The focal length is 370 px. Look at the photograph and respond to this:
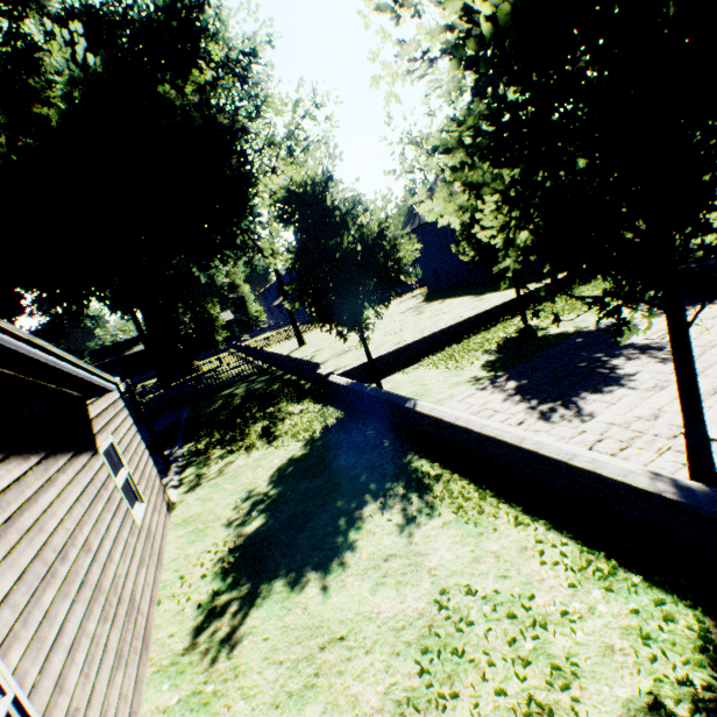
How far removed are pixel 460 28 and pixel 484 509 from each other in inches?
241

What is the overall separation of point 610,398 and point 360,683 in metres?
6.77

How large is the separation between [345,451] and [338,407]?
3.46 meters

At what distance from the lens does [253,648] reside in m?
4.59

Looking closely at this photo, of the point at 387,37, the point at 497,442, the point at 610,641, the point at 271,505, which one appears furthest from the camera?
the point at 271,505

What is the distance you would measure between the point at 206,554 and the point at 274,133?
26439mm

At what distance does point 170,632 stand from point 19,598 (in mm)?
2806

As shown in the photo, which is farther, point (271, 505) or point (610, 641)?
point (271, 505)

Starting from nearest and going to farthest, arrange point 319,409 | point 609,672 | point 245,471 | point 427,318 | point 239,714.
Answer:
point 609,672
point 239,714
point 245,471
point 319,409
point 427,318

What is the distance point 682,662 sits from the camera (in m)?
3.07

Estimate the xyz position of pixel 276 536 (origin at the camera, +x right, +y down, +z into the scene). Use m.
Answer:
(-1.49, 3.24, 6.73)

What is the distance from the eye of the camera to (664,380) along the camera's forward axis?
7.51 metres

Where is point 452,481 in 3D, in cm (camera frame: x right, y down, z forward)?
(165, 217, 653)

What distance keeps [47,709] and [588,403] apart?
8789mm

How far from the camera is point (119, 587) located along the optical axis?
500 cm

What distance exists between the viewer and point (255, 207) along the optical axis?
1333 inches

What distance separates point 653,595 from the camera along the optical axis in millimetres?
3672

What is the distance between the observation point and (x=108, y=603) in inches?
180

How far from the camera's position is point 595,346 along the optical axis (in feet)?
34.2

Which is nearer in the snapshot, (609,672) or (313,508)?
(609,672)

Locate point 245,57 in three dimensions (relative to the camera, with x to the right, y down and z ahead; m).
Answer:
(-8.94, -23.67, 29.69)

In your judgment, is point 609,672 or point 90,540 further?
point 90,540

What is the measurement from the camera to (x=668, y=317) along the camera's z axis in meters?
4.18
